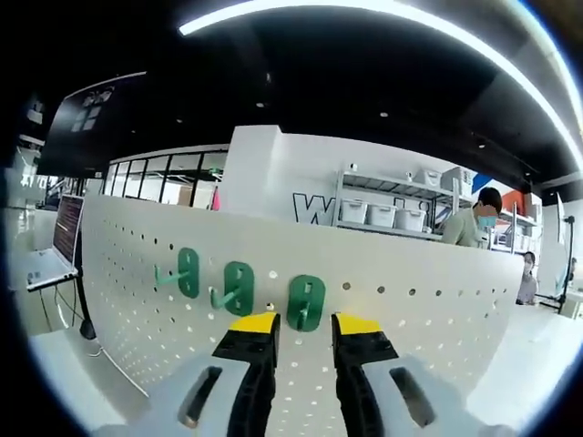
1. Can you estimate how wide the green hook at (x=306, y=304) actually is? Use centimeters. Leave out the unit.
2.4
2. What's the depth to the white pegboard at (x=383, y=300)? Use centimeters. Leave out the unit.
12.1
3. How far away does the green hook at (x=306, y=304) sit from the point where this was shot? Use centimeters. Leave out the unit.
12.7
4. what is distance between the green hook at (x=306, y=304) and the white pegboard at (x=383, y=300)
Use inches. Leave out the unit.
2.2
